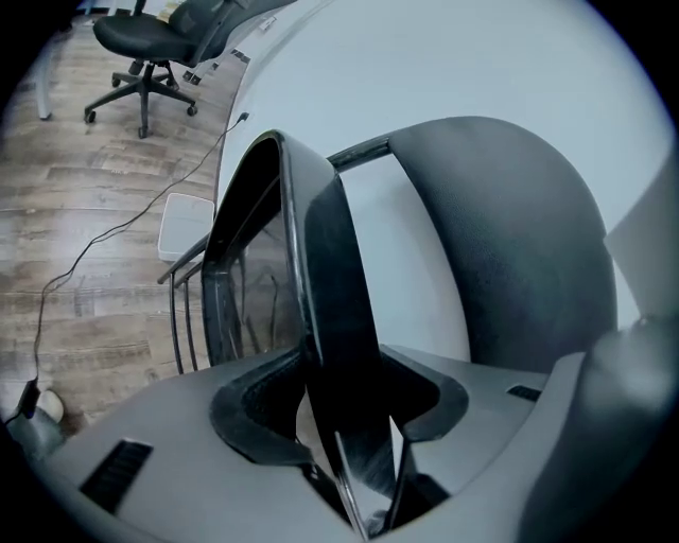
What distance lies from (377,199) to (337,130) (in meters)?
0.163

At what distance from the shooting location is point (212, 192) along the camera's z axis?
26.22 inches

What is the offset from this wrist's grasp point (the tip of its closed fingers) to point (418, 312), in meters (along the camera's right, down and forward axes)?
(0.096, 0.003, 0.086)

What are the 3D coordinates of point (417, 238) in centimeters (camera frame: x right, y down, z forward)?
(9.9, -4.1, 19.2)

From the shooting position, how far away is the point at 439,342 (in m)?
0.181

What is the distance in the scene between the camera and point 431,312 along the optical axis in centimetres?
18.8

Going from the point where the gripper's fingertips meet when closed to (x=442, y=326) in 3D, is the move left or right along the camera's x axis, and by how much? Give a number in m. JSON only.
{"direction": "right", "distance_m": 0.124}

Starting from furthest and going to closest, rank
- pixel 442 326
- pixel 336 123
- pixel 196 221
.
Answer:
1. pixel 196 221
2. pixel 336 123
3. pixel 442 326

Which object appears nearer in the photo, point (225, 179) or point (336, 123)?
point (336, 123)

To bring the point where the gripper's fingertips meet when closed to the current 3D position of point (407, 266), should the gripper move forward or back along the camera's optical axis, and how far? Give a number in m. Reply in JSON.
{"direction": "forward", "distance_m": 0.092}

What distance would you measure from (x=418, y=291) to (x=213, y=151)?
4.109 feet

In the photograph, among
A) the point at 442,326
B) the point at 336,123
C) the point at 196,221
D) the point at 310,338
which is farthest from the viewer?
the point at 196,221

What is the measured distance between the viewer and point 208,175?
65.7 centimetres

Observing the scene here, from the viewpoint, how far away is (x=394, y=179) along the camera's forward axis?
20.3 cm

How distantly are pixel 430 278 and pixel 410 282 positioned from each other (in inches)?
1.05

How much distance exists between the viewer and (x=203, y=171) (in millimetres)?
633

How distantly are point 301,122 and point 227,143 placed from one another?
0.698 m

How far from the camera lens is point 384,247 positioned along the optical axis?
0.217 metres

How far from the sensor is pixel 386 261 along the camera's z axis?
0.216 meters

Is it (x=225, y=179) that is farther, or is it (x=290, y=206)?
(x=225, y=179)

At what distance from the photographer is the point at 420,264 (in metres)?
0.193

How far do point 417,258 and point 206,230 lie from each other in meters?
0.773

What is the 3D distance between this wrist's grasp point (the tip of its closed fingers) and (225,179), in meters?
0.840

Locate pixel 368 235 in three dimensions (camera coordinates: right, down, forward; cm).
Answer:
(4.1, -5.0, 22.8)

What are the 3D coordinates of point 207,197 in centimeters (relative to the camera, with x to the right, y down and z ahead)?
(-68.4, -37.3, 64.4)

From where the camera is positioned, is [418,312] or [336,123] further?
[336,123]
